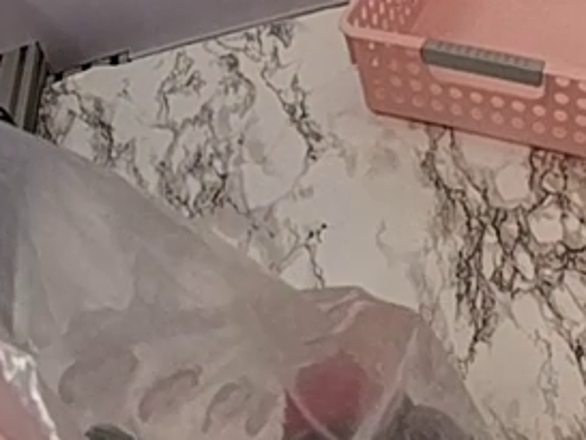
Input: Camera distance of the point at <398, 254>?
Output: 46.6 centimetres
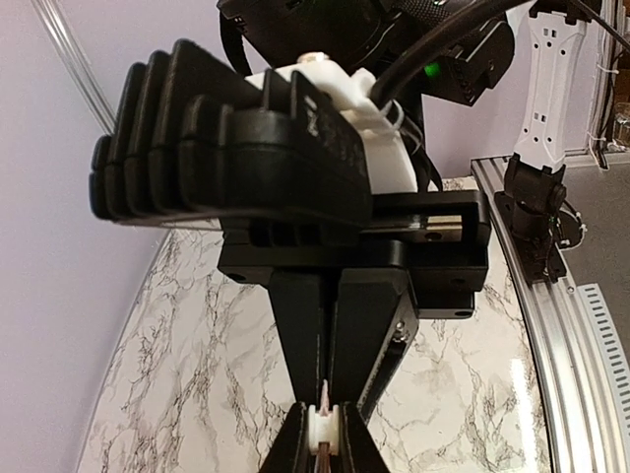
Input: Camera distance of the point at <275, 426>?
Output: 38.6 centimetres
